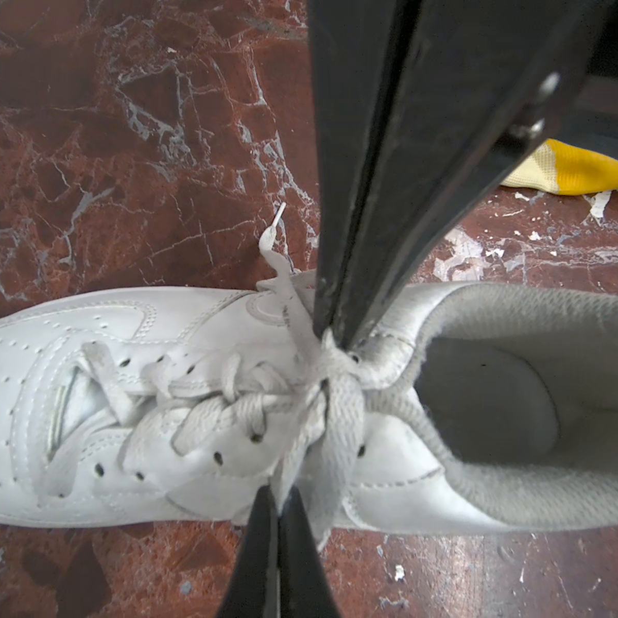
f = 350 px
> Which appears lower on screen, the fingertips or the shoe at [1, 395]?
The fingertips
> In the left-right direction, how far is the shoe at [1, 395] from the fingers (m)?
Left by 0.095 metres
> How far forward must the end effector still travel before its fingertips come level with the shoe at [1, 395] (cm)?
Roughly 3.5 centimetres
